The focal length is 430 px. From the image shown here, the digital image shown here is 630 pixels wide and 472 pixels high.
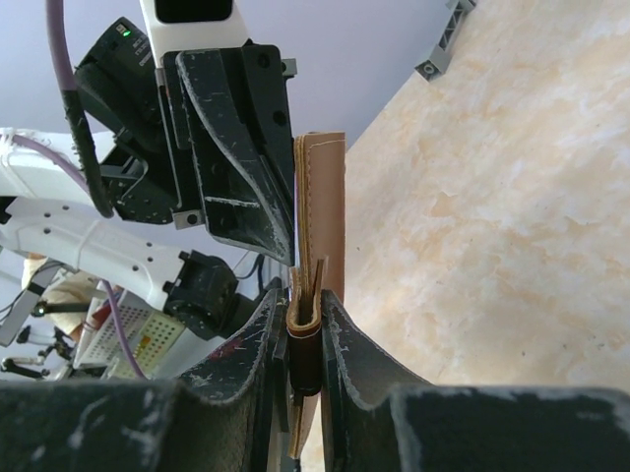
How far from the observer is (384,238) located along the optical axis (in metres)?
0.477

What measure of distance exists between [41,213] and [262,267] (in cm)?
34.9

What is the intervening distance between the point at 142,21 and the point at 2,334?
2.001 ft

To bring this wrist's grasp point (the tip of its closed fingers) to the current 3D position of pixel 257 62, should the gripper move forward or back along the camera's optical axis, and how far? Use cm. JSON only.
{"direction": "forward", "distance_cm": 7.4}

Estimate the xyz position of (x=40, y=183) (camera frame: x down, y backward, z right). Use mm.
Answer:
(-48, -386, -250)

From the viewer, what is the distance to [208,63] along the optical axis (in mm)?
213

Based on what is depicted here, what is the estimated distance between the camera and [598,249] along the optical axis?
26.1cm

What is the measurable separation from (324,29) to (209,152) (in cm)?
53.9

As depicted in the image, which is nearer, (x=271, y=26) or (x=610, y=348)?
(x=610, y=348)

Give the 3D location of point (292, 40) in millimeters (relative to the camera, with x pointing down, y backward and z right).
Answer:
(-310, -676, -35)

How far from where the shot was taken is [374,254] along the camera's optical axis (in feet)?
1.563

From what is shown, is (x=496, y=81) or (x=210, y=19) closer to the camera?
(x=210, y=19)

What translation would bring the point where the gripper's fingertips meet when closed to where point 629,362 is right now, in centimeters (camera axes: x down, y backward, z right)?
(4.3, -6.6, 16.5)

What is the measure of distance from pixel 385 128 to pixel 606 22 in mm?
319

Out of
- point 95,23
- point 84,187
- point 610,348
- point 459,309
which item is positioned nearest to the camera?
point 610,348

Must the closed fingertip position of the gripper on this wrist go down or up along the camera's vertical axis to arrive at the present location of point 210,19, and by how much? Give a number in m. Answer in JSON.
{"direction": "up", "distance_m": 0.140}

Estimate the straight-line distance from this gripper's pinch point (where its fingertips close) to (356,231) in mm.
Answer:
398

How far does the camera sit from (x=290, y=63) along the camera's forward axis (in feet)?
0.777

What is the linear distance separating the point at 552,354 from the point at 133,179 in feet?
1.051

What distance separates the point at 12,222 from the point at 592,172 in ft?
1.778

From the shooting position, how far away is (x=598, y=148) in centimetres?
30.1

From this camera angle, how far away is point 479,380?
0.920 ft

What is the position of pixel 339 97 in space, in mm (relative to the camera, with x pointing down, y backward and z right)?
(-236, -727, 41)

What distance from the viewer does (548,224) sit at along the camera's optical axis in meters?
0.302

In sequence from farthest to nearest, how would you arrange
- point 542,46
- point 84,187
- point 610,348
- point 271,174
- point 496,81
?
point 496,81 > point 542,46 > point 84,187 > point 610,348 > point 271,174

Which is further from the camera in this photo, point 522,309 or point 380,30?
point 380,30

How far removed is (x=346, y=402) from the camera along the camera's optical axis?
0.129 ft
